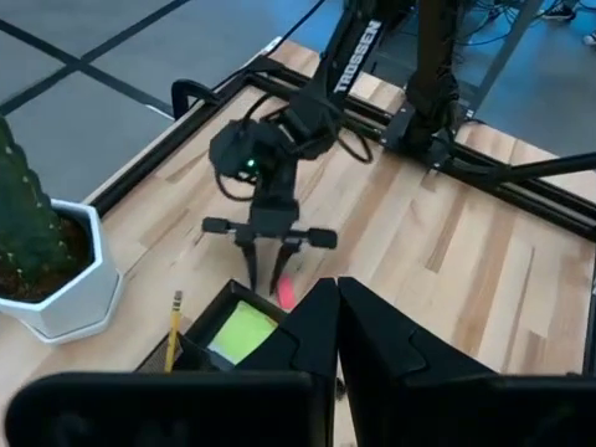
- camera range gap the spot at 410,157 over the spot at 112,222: 6.2 inches
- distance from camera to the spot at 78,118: 73.2 inches
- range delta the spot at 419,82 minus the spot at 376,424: 21.8 inches
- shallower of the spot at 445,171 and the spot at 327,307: the spot at 327,307
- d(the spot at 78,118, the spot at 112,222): 59.9 inches
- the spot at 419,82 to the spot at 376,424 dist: 24.9 inches
